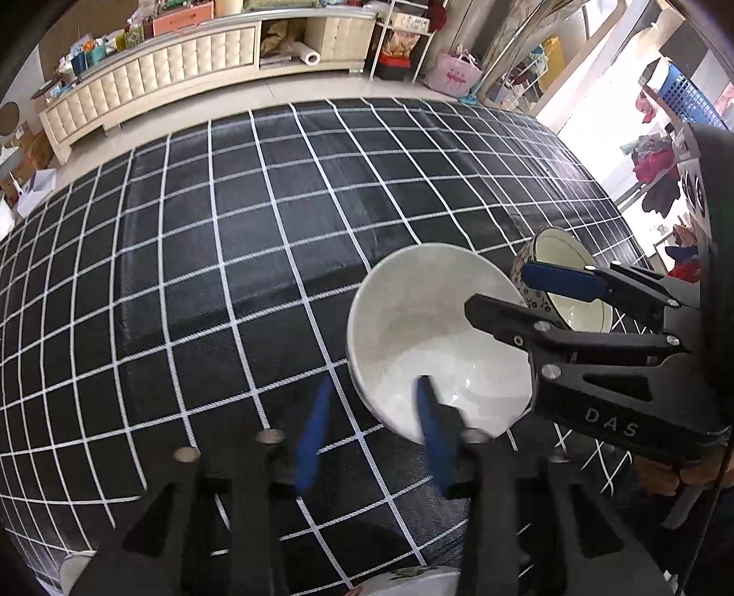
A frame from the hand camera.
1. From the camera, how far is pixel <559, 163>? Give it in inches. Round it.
16
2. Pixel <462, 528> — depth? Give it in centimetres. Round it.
14
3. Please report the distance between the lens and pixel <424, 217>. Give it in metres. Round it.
0.25
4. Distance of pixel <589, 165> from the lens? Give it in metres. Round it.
1.21
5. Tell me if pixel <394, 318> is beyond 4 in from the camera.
Yes.
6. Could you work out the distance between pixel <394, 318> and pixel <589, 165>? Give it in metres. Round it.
1.91
